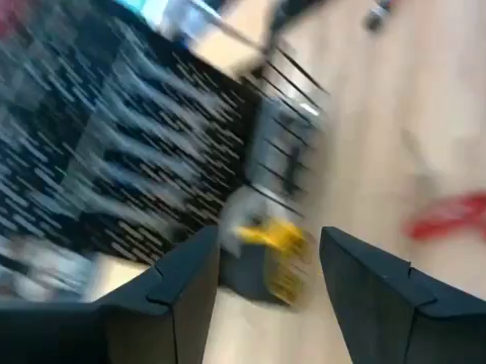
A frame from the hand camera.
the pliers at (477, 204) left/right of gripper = right
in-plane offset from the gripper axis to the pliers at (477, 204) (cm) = 18.5 right / 5.1 down
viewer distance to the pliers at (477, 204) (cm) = 26.7
